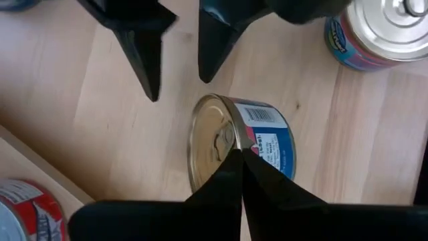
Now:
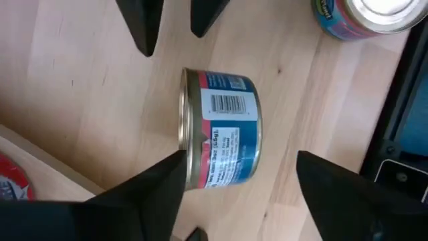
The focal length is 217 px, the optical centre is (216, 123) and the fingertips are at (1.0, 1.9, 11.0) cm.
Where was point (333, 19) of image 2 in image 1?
[347, 52]
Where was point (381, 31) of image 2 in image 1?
[401, 59]
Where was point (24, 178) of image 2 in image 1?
[59, 211]
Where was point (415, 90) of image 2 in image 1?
out of view
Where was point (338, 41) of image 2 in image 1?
[360, 73]
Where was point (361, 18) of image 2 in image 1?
[376, 49]
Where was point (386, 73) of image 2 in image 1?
[423, 100]
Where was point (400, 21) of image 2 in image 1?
[423, 48]
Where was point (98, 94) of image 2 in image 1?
[128, 135]
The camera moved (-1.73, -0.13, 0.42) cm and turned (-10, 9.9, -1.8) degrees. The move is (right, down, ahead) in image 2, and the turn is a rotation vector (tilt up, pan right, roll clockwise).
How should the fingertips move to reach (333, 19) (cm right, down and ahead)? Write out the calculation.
In image 1: (347, 52)
Lens distortion: small
Without the rotation = (347, 52) rotated by (10, -9.9, 1.8) degrees = (310, 19)
Parallax in x = 310 - 333 = -23 px
Pixels from centre = 310 - 216 = 94 px
Depth = (focal length * move right - pixels from centre * move ahead) / parallax = (217 * (-1.73) - 94 * 0.42) / (-23) = (-375.41 - 39.48) / (-23) = -414.89 / (-23) = 18.0 cm
Right of the camera ≈ 9.9 cm
Down from the camera ≈ -8.7 cm
From the fingertips = (right, down, depth) - fingertips = (9.9, -8.7, 18.0) - (1.0, 1.9, 11.0) = (8.9, -10.6, 7.0) cm
Between the fingers? no
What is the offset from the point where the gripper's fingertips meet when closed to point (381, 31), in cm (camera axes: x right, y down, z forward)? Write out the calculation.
In image 1: (401, 59)
Lens distortion: small
Without the rotation = (401, 59) rotated by (10, -9.9, 1.8) degrees = (355, 31)
Parallax in x = 355 - 381 = -26 px
Pixels from centre = 355 - 216 = 139 px
Depth = (focal length * move right - pixels from centre * move ahead) / parallax = (217 * (-1.73) - 139 * 0.42) / (-26) = (-375.41 - 58.38) / (-26) = -433.79 / (-26) = 16.7 cm
Right of the camera ≈ 12.9 cm
Down from the camera ≈ -7.2 cm
From the fingertips = (right, down, depth) - fingertips = (12.9, -7.2, 16.7) - (1.0, 1.9, 11.0) = (11.9, -9.1, 5.7) cm
Between the fingers? no
